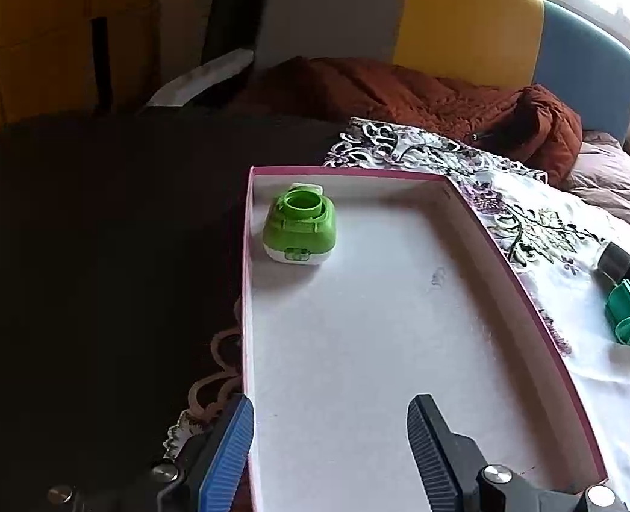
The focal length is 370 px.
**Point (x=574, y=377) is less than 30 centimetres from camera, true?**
Yes

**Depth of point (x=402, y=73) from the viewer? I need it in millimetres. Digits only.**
767

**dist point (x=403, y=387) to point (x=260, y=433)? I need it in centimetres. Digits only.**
8.4

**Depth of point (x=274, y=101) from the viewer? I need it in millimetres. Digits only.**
742

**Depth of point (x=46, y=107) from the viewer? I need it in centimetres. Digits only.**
72.5

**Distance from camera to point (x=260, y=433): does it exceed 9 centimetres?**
Yes

